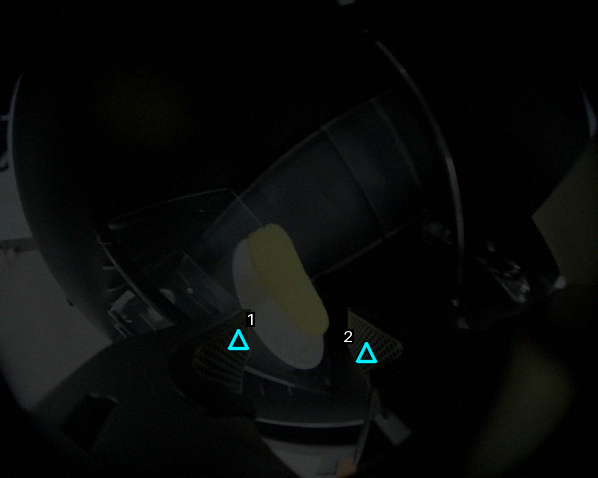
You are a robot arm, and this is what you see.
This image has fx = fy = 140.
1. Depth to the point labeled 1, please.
57 mm
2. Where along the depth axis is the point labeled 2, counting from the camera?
53 mm
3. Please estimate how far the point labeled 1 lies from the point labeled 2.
62 mm
